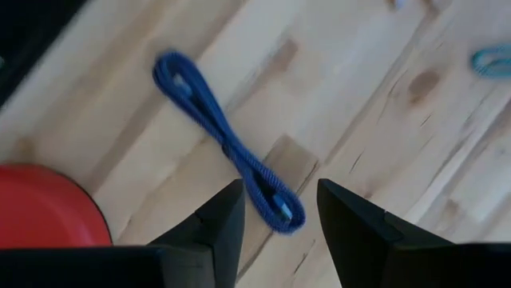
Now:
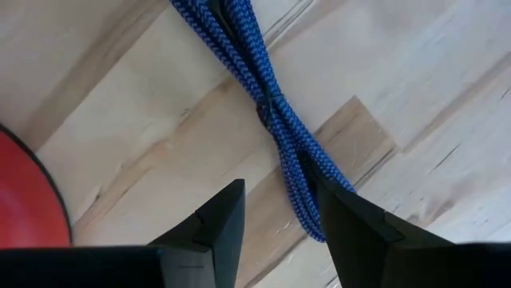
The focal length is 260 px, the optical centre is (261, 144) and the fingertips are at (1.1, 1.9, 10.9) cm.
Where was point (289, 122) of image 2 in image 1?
[243, 154]
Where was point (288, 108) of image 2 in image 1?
[242, 147]
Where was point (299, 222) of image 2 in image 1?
[265, 222]
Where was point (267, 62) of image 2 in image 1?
[223, 120]
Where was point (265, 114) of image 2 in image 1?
[227, 152]
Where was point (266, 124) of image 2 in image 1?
[230, 159]
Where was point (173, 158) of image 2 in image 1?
[175, 188]
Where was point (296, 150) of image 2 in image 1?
[252, 173]
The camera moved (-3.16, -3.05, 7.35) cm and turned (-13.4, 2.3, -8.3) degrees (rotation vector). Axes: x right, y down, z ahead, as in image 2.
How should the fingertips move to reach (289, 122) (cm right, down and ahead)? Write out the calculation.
Match in image 1: (243, 154)
Lens distortion: small
Without the rotation = (243, 154) rotated by (13.4, -2.3, 8.3) degrees = (235, 89)
Shift in x = 235 - 289 = -54 px
Pixels from centre = 235 - 261 = -26 px
Depth = (focal length * move right - pixels from centre * move ahead) / shift = (260 * (-3.16) - (-26) * 7.35) / (-54) = (-821.6 - (-191.1)) / (-54) = -630.5 / (-54) = 11.7 cm
Right of the camera = (x - centre x) * depth / focal length = (289 - 261) * 11.7 / 260 = 1.3 cm
Down from the camera = (y - centre y) * depth / focal length = (122 - 144) * 11.7 / 260 = -1.0 cm
From the fingertips = (right, down, depth) - fingertips = (1.3, -1.0, 11.7) - (1.1, 1.9, 10.9) = (0.2, -2.9, 0.8) cm
Between the fingers? no
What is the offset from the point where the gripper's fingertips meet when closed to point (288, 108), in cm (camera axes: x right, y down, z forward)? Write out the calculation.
Match in image 1: (242, 147)
Lens distortion: small
Without the rotation = (242, 147) rotated by (13.4, -2.3, 8.3) degrees = (235, 82)
Shift in x = 235 - 288 = -53 px
Pixels from centre = 235 - 261 = -26 px
Depth = (focal length * move right - pixels from centre * move ahead) / shift = (260 * (-3.16) - (-26) * 7.35) / (-53) = (-821.6 - (-191.1)) / (-53) = -630.5 / (-53) = 11.9 cm
Right of the camera = (x - centre x) * depth / focal length = (288 - 261) * 11.9 / 260 = 1.2 cm
Down from the camera = (y - centre y) * depth / focal length = (108 - 144) * 11.9 / 260 = -1.6 cm
From the fingertips = (right, down, depth) - fingertips = (1.2, -1.6, 11.9) - (1.1, 1.9, 10.9) = (0.1, -3.5, 1.0) cm
Between the fingers? no
